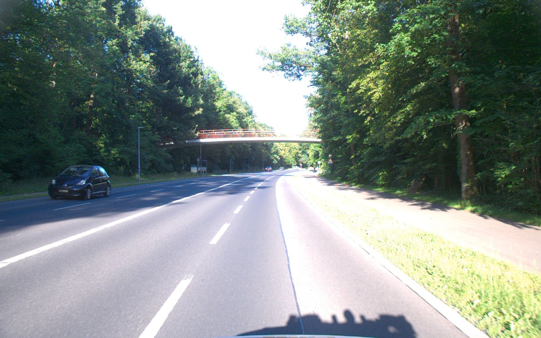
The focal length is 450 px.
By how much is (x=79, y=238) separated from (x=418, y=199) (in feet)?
50.7

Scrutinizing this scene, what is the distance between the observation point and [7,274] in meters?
6.23

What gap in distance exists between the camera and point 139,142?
2066 inches

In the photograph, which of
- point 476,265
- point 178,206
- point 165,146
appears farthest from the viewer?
point 165,146

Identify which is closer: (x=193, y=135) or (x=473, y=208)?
(x=473, y=208)

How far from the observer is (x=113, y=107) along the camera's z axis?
45109 millimetres

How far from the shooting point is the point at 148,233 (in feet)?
33.4

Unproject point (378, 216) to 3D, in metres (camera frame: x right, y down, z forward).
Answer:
(3.03, 1.39, 13.30)

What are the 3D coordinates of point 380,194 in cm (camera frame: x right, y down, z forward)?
(573, 146, 2466)

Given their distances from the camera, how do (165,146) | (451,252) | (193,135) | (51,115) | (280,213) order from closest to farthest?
1. (451,252)
2. (280,213)
3. (51,115)
4. (193,135)
5. (165,146)

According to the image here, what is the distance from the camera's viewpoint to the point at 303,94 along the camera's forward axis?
150 ft

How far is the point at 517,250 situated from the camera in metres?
8.40

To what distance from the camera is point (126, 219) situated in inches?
494

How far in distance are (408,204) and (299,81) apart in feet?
96.9

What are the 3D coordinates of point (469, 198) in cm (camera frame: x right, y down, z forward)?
(752, 120, 1760)

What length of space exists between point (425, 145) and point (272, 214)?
49.3ft

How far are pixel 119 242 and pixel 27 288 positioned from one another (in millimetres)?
3165

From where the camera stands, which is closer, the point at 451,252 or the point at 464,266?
the point at 464,266

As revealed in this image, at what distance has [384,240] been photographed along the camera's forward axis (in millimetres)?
9553

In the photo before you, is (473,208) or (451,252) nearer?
(451,252)

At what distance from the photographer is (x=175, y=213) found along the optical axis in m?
14.2

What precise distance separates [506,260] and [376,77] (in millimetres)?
15613

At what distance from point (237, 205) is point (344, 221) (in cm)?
569
